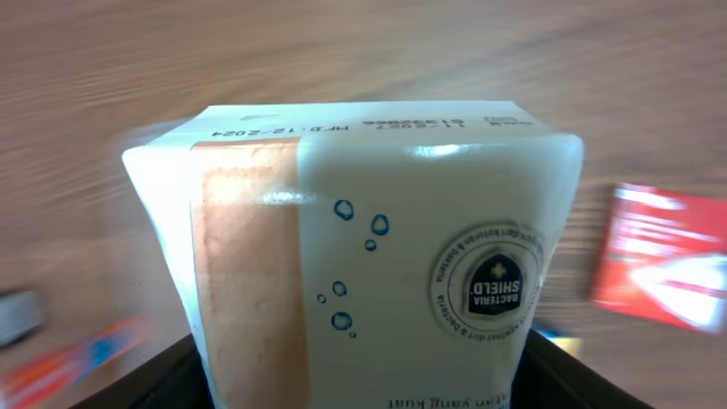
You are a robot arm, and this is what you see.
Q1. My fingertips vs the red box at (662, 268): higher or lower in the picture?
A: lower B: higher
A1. A

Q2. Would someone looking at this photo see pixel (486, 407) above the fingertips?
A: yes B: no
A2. B

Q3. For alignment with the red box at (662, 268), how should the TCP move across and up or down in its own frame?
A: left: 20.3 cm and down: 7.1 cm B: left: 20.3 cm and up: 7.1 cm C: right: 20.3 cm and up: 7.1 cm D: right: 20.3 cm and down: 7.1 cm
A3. D

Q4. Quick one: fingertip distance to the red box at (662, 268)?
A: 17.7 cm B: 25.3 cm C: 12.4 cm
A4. B

